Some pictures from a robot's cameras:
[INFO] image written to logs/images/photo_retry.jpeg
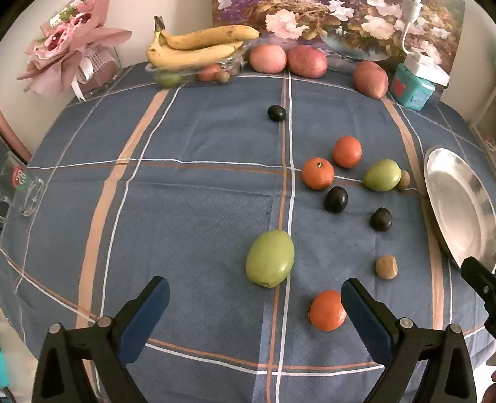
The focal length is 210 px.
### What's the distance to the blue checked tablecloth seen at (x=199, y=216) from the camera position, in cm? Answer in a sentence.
The blue checked tablecloth seen at (x=199, y=216) has a depth from the camera of 21.2 centimeters.

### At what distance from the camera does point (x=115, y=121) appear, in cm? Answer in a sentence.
From the lens, point (x=115, y=121) is about 30.6 centimeters away.

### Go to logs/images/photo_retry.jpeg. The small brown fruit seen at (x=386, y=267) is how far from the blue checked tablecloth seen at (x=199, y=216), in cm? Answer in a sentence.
The small brown fruit seen at (x=386, y=267) lies at a distance from the blue checked tablecloth seen at (x=199, y=216) of about 20.0 centimeters.

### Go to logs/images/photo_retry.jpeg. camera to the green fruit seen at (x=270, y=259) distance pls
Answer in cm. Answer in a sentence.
In camera coordinates, the green fruit seen at (x=270, y=259) has a depth of 15.9 centimeters.

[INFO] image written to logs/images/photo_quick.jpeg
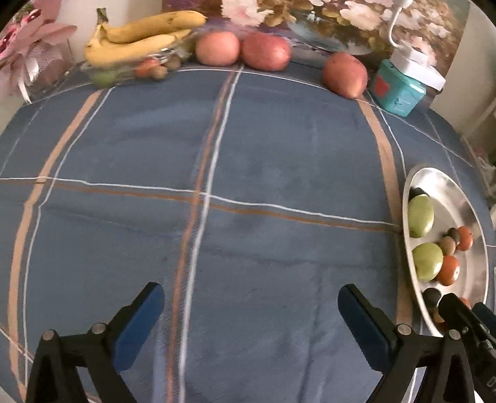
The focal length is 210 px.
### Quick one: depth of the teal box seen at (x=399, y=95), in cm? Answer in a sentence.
Relative to the camera, the teal box seen at (x=399, y=95) sits at a depth of 25.6 centimeters.

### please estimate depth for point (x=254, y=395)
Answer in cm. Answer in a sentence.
The z-distance from the camera to point (x=254, y=395) is 10.7 centimeters.

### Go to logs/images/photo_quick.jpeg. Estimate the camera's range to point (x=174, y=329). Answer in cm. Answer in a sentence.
The estimated depth of point (x=174, y=329) from the camera is 12.7 centimeters.

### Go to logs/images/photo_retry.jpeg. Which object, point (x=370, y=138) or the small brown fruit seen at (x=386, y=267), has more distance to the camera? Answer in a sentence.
Comparing how far point (x=370, y=138) and the small brown fruit seen at (x=386, y=267) are from the camera, the farther is point (x=370, y=138).

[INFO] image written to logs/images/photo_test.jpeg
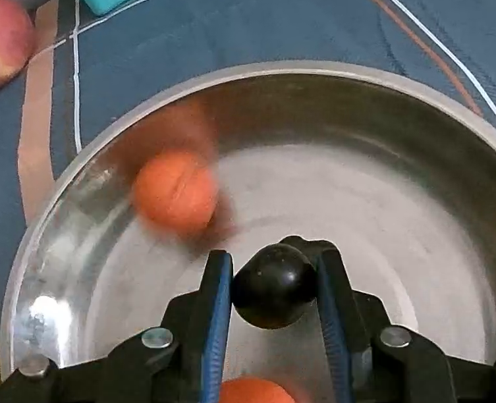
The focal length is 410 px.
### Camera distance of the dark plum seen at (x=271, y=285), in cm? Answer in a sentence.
Measured from the camera, the dark plum seen at (x=271, y=285) is 11.3 centimeters away.

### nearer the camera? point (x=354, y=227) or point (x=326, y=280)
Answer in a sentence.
When point (x=354, y=227) and point (x=326, y=280) are compared by distance to the camera, the closer is point (x=326, y=280).

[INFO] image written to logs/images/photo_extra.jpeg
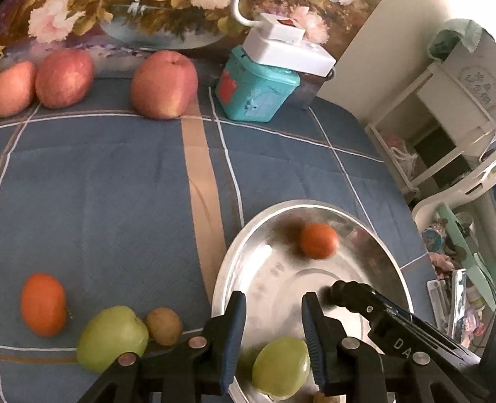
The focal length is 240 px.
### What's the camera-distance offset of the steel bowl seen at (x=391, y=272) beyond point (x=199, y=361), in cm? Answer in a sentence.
From the camera, the steel bowl seen at (x=391, y=272) is more distant than point (x=199, y=361) by 17.0 centimeters.

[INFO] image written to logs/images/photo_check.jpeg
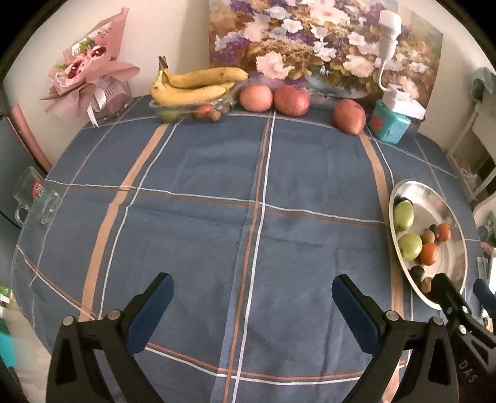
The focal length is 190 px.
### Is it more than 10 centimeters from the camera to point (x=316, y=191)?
yes

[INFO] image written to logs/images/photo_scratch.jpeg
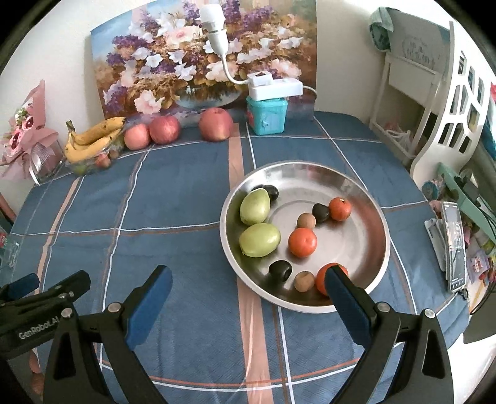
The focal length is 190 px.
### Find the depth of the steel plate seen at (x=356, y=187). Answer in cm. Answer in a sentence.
The steel plate seen at (x=356, y=187) lies at roughly 26.7 centimeters from the camera.

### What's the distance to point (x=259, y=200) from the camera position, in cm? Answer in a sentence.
The image puts point (x=259, y=200) at a depth of 25.2 centimeters.

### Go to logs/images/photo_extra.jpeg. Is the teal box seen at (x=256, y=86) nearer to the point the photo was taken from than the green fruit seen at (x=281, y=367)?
no

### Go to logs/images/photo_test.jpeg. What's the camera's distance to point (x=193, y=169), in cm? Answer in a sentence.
The depth of point (x=193, y=169) is 15.7 centimeters.

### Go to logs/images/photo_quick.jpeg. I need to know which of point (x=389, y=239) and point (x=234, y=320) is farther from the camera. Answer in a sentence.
From the camera's viewpoint, the farther of point (x=389, y=239) and point (x=234, y=320) is point (x=389, y=239).

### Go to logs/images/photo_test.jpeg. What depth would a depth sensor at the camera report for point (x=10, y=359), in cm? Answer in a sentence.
Judging by eye, point (x=10, y=359) is 14.7 centimeters from the camera.

